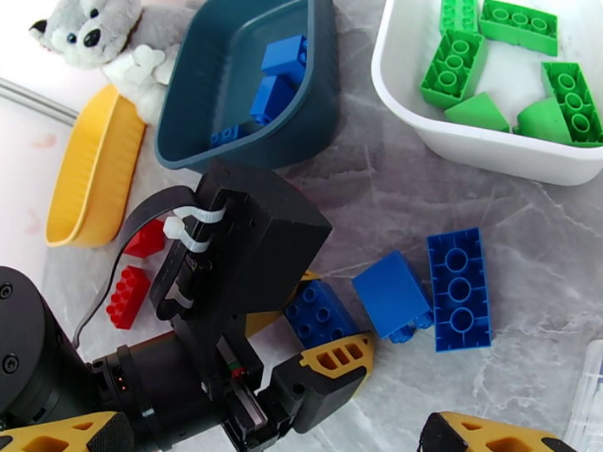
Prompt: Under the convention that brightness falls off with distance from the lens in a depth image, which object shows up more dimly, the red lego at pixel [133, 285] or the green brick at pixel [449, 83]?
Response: The red lego

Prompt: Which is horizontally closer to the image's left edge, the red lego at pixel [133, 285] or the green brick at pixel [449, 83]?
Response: The red lego

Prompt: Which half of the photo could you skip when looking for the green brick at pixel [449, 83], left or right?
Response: Left

